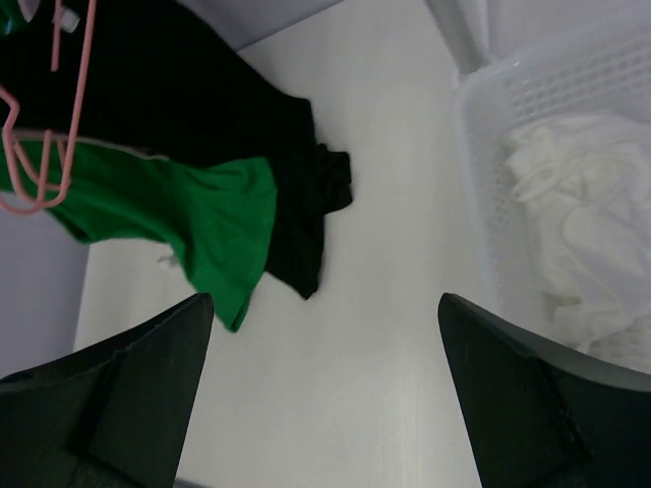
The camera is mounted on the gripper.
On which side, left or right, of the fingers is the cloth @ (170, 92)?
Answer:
Left
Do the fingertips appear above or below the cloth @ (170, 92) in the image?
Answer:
Below
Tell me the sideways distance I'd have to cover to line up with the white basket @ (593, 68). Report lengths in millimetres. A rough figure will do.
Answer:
Right by 225 mm
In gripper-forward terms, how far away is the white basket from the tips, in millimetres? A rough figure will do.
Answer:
247 mm
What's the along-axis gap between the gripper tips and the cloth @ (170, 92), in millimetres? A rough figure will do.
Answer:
361 mm
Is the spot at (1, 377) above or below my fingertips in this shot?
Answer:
Below
